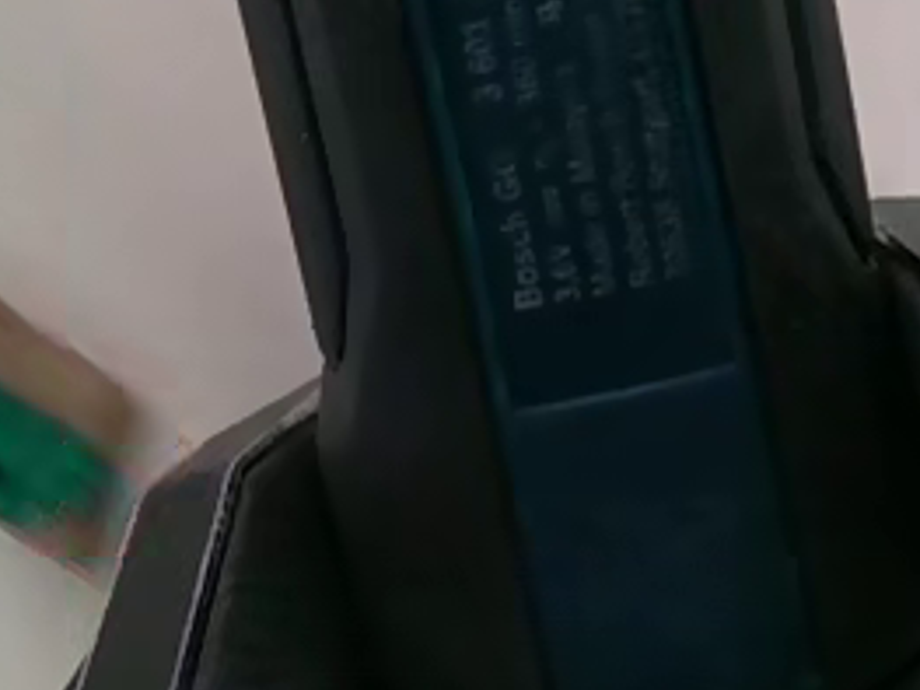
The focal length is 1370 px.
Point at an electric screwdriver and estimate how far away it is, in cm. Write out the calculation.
Location: (634, 478)
Edge pixels: (290, 208), (849, 95)
Span in the image = sqrt((849 - 290)^2 + (208 - 95)^2) = 570 px
Physical span ≈ 3.0 cm
Depth = focal length * physical span / span in the image = 1370 * 3.0 / 570 = 7.2 cm
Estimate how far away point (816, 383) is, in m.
0.07
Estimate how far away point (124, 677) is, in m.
0.07
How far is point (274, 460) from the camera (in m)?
0.08
